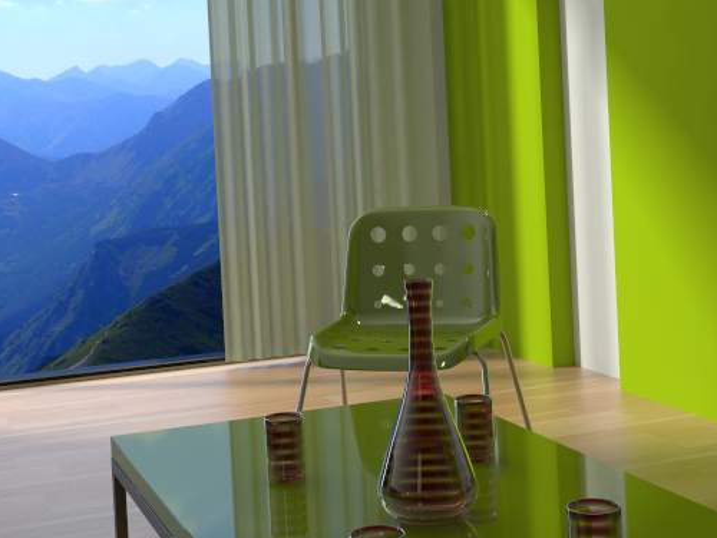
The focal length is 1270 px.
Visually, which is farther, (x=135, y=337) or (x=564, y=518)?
(x=135, y=337)

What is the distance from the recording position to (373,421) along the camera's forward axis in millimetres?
2876

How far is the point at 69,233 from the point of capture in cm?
1136

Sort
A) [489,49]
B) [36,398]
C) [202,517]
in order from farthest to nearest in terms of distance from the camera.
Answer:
[489,49] → [36,398] → [202,517]

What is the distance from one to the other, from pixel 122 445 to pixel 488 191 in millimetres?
3047

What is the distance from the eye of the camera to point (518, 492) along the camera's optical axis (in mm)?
2283

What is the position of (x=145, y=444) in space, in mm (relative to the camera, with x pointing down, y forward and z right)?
(373, 2772, -457)

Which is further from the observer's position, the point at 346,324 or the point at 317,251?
the point at 317,251

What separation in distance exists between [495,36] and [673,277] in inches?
60.1

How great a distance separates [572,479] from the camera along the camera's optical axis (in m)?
2.34

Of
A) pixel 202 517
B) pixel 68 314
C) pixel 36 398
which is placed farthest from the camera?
pixel 68 314

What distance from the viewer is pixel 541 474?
2392 mm

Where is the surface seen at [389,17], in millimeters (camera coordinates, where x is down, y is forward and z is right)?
(-1117, 5595, 137)

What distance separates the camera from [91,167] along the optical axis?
11.3 m

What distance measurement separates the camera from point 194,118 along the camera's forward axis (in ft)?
37.4

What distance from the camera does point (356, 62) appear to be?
5524 mm

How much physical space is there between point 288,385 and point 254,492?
2.70 m

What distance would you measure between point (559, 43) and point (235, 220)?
1.54 meters

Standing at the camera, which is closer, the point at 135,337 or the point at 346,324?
the point at 346,324

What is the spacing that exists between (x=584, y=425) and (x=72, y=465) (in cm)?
163

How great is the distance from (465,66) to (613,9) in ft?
4.08

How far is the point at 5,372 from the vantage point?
11.3 m

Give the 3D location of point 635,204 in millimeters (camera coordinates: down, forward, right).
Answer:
(-227, 4455, 973)
